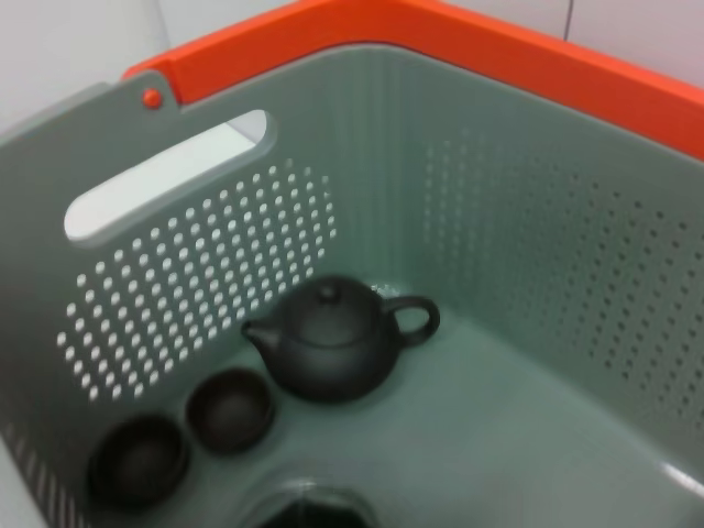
<question>Please report the distance between the lens and the spot at (574, 253). In cm, please. Answer in JSON.</question>
<answer>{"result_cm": 34.9}</answer>
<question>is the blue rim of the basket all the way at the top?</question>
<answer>the rim is at the top, but it's orange-red rather than blue.</answer>
<question>Quick one: depth of the dark teapot at (331, 347)? In cm, please. Answer in JSON.</question>
<answer>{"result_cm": 39.0}</answer>
<question>How far is the dark teapot at (331, 347) located from the spot at (574, 253)? In cm, please. Answer in JSON.</question>
<answer>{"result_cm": 14.5}</answer>
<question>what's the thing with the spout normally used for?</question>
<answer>it's normally used for brewing and pouring tea.</answer>
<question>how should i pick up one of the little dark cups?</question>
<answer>gently, by the rim or sides</answer>
<question>Is the spot at (70, 204) out past 40 cm from the camera? Answer in JSON.</question>
<answer>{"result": false}</answer>
